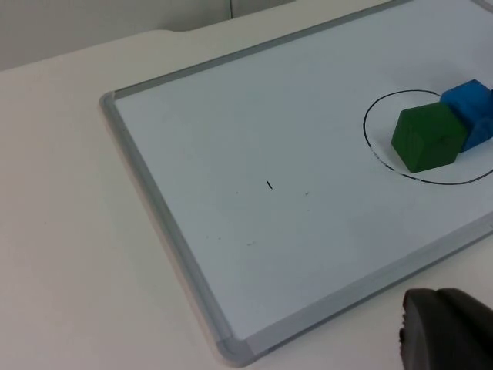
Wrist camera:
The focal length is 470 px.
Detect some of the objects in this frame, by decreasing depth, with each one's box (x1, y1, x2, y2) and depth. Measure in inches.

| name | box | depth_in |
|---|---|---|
| whiteboard | [102, 0, 493, 365] | 19.3 |
| green block | [392, 103, 468, 173] | 18.9 |

